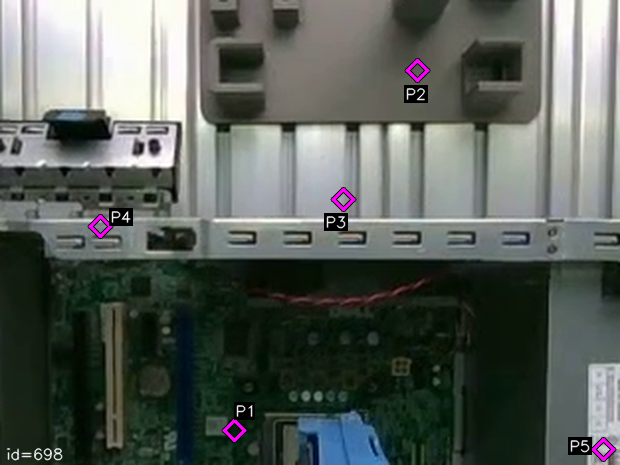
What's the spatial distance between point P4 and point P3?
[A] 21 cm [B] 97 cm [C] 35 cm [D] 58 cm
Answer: A
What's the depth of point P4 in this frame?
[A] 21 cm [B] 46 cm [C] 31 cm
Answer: C
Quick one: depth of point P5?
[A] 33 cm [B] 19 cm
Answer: A
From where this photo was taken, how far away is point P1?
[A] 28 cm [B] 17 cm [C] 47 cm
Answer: C
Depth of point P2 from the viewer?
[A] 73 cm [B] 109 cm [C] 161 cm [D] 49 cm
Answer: D
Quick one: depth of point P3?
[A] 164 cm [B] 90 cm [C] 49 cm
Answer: C
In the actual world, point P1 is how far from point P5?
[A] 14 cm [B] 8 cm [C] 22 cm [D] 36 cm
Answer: C
